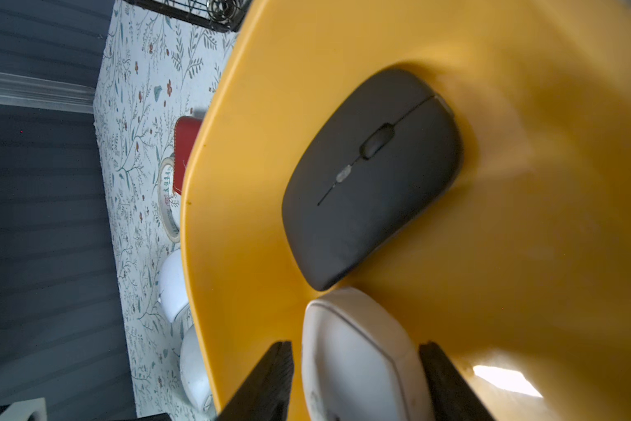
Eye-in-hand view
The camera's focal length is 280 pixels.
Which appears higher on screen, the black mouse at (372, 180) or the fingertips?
the black mouse at (372, 180)
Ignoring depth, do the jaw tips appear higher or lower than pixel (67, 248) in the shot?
lower
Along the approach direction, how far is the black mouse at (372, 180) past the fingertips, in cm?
3.7 cm
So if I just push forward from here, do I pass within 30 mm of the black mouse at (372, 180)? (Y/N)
N
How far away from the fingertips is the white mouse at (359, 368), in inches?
0.4 in
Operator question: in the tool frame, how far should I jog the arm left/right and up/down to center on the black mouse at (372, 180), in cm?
0.5 cm right and 4.6 cm up
